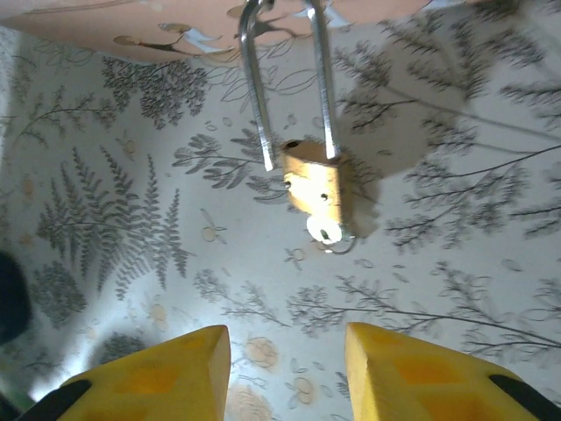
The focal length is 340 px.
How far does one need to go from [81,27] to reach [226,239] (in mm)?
107

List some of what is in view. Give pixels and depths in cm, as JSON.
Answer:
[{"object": "key", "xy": [323, 232], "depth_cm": 14.2}, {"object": "padlock", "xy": [317, 189], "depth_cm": 12.6}, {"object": "pink box", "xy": [105, 17], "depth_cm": 11.8}]

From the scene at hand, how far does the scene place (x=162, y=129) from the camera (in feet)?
0.607

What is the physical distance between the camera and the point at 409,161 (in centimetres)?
12.7

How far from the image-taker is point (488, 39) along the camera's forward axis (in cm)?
11.0

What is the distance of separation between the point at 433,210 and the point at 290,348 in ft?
0.302

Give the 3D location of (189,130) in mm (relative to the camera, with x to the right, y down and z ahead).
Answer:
(-48, -41, 176)

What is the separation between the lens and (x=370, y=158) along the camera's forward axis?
13.4 cm

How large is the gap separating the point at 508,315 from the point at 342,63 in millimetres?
110

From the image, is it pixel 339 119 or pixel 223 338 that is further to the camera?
pixel 339 119

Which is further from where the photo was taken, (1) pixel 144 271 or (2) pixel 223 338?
(1) pixel 144 271

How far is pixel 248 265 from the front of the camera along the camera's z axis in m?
0.169

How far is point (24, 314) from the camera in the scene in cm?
28.4

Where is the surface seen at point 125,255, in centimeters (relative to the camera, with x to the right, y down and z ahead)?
(-9.9, 2.9, 21.4)

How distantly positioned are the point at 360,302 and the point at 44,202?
0.242 m

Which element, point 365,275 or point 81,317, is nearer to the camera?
point 365,275

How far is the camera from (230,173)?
0.547ft

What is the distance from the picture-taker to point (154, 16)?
0.388ft
